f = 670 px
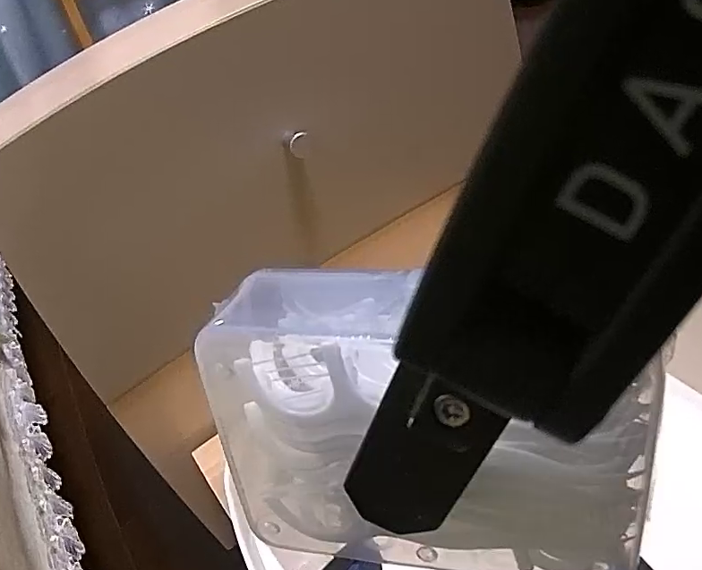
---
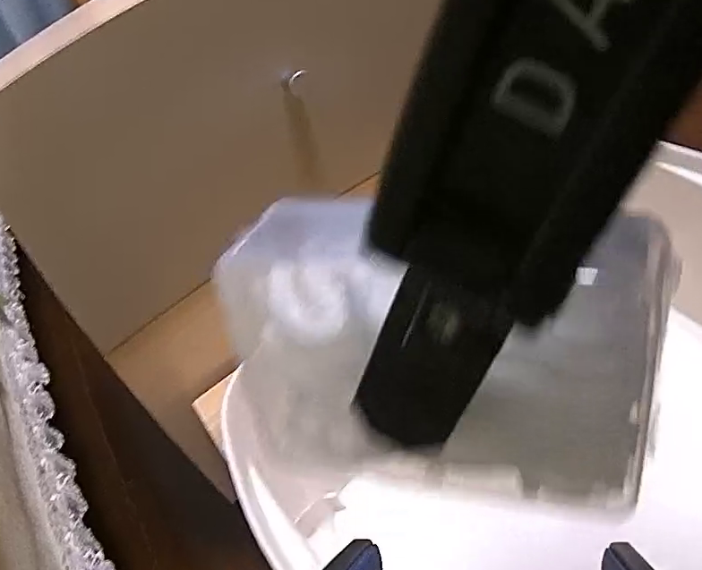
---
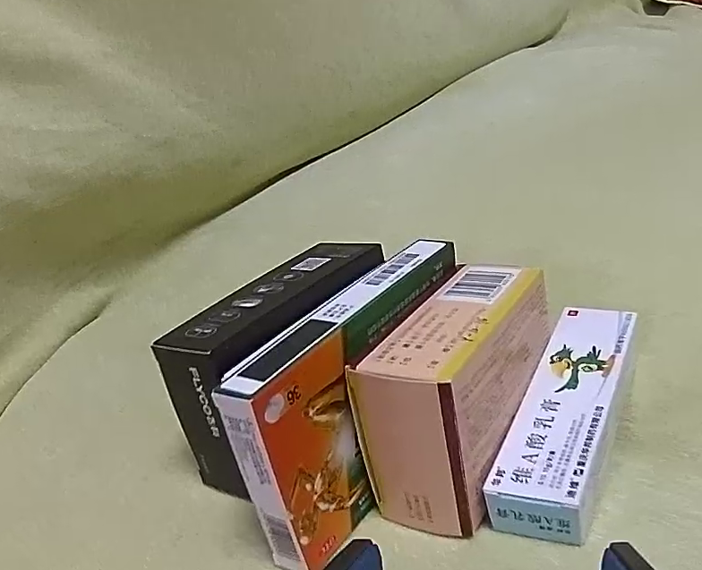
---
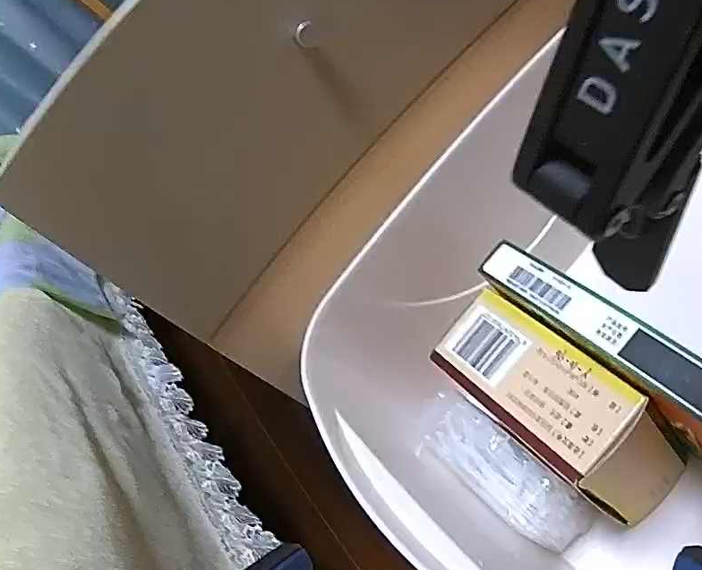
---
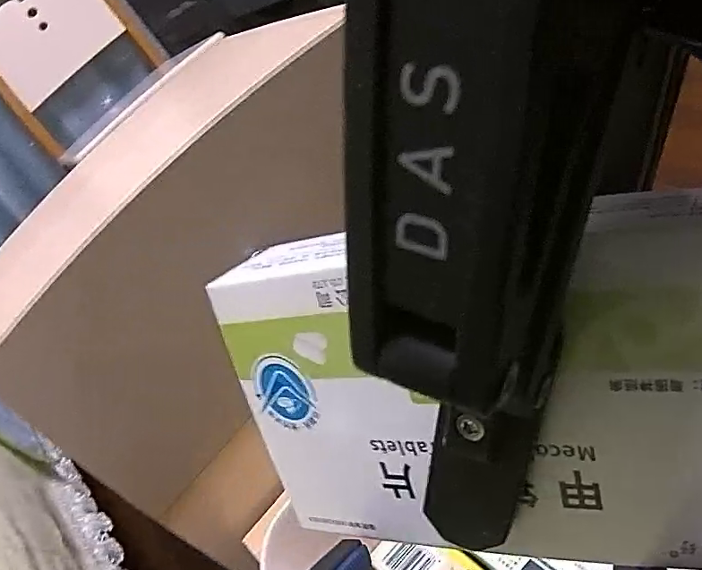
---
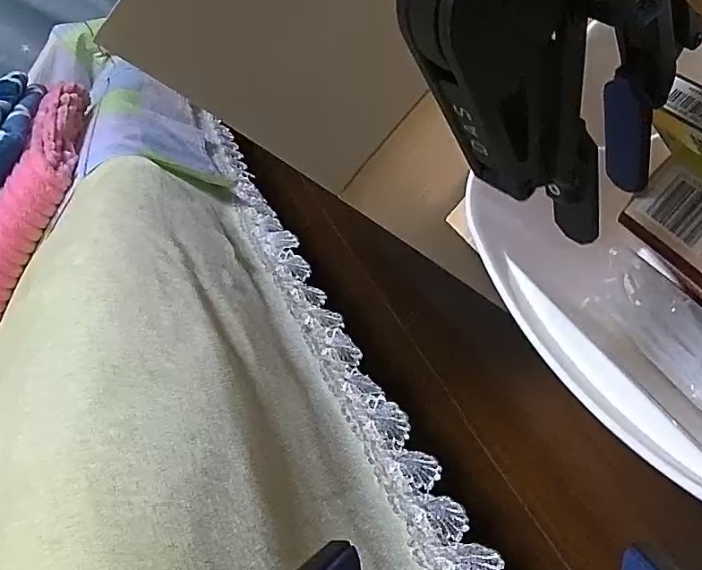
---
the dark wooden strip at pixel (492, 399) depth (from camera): 63 centimeters
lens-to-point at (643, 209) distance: 25 centimeters
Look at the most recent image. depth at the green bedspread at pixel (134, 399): 35 centimeters
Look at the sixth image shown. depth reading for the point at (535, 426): 57 centimeters
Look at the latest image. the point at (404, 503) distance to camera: 44 centimeters
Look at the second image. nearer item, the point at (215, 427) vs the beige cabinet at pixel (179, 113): the beige cabinet at pixel (179, 113)
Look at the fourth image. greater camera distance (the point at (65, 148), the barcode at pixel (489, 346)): the point at (65, 148)
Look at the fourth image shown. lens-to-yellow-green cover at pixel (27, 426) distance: 46 centimeters
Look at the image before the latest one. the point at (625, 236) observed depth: 9 centimeters
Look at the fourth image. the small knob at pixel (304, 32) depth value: 42 centimeters
